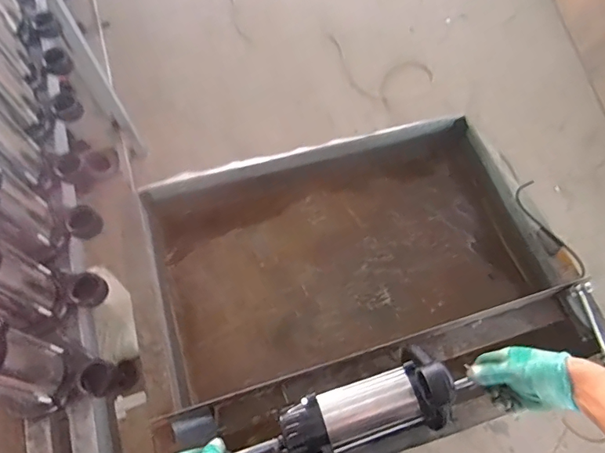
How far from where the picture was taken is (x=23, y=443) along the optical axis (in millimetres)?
657

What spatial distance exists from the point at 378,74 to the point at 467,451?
1.57m

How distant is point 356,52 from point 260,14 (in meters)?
0.49

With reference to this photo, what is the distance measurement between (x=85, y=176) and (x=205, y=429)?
1.40 meters

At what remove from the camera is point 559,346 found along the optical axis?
0.73 m

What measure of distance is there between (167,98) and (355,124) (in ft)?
2.75

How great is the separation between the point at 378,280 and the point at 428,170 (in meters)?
0.30

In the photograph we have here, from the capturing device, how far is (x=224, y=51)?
7.048ft

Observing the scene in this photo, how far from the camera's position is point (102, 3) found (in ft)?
6.98

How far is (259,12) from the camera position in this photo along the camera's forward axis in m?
2.19

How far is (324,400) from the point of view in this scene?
59.4 centimetres

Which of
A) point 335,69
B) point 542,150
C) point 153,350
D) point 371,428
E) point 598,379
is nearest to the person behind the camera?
point 598,379

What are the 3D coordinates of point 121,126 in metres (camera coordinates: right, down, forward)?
(-0.650, -0.358, 1.698)

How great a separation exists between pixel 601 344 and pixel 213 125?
1749 mm

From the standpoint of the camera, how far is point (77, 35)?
1.41m

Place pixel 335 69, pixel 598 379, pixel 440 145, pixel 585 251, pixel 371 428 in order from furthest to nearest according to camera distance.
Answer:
1. pixel 335 69
2. pixel 585 251
3. pixel 440 145
4. pixel 371 428
5. pixel 598 379

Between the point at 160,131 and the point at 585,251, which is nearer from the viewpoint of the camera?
the point at 585,251

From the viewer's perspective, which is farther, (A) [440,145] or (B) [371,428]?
(A) [440,145]

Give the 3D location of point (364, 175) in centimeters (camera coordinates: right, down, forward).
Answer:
(14.4, -11.3, 101.4)

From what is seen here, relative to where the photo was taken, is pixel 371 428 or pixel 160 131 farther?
pixel 160 131

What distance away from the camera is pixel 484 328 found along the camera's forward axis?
2.362ft

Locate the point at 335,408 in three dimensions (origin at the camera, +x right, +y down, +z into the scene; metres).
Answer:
(0.046, 0.250, 0.586)

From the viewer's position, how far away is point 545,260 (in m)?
0.79
